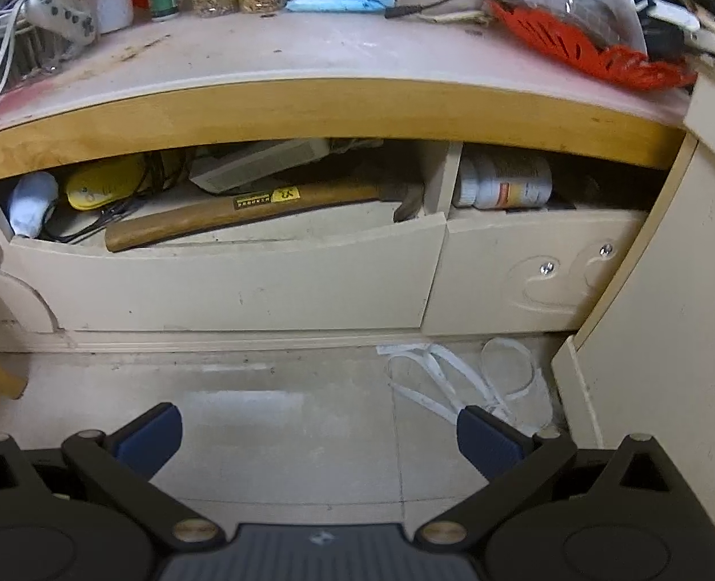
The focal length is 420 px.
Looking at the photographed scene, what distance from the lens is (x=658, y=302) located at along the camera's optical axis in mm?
294

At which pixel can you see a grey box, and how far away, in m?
[258,163], 0.401 m

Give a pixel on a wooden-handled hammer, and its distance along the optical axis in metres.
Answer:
(241, 214), 0.388 metres

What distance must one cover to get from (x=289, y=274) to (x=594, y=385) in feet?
1.089

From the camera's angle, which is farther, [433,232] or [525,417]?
[525,417]

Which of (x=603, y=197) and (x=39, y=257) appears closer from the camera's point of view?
(x=39, y=257)

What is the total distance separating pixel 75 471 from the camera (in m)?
0.067

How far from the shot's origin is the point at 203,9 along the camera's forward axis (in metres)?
0.396

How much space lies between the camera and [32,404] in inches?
17.65

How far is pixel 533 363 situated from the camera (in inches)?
20.64

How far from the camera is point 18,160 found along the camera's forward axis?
269 mm

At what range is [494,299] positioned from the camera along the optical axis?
0.434 m

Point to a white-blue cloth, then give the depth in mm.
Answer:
(31, 206), 343 mm

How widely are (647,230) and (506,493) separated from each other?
34.3cm

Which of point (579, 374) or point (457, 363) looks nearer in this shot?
point (579, 374)

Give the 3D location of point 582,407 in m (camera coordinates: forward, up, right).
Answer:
(0.396, -0.121, 0.242)

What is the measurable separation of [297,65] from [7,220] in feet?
1.141

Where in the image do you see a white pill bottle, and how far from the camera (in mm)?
(503, 182), 398 mm

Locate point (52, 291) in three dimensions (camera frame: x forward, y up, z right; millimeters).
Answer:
(393, 2, -344)

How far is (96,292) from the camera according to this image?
40.1 cm

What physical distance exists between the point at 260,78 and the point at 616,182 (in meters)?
0.450
